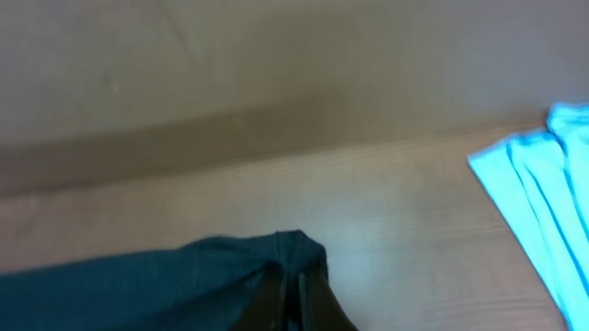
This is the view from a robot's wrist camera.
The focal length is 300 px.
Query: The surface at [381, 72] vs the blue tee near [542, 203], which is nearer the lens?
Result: the surface at [381, 72]
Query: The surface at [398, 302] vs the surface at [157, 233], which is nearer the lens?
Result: the surface at [398, 302]
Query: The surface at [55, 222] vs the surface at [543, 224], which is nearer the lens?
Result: the surface at [543, 224]
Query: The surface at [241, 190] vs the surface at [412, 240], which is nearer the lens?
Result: the surface at [412, 240]
